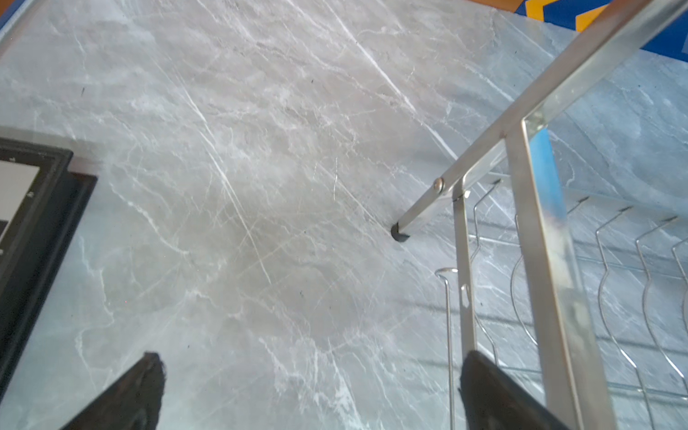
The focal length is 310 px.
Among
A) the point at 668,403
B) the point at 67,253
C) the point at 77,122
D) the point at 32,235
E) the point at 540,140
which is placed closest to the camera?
the point at 540,140

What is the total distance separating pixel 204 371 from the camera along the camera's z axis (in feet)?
0.663

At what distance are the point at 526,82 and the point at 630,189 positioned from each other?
157 millimetres

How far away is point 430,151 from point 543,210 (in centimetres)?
19.7

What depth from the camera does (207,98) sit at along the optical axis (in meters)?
0.273

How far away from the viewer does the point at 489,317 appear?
0.269 meters

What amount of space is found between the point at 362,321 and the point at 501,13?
17.86 inches

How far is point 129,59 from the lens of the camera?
269mm

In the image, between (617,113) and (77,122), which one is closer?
(77,122)

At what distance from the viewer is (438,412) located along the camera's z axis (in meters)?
0.233

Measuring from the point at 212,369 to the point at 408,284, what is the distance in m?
0.157

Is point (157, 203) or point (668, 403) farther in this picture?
point (668, 403)

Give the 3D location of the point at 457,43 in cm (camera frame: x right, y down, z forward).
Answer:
(14.3, -20.6, 39.4)

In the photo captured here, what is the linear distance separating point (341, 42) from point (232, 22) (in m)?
0.124

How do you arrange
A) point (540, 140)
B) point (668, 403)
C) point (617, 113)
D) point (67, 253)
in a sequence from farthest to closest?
point (617, 113), point (668, 403), point (67, 253), point (540, 140)

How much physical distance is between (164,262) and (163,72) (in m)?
0.174

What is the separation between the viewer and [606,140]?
1.279 feet

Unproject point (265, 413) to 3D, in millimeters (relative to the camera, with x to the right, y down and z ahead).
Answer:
(-52, 120, 204)

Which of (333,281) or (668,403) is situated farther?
(668,403)

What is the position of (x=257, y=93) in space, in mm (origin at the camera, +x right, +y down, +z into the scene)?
(-86, -112, 289)

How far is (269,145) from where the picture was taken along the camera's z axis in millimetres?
271

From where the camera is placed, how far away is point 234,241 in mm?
235

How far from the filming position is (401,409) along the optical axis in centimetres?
22.6
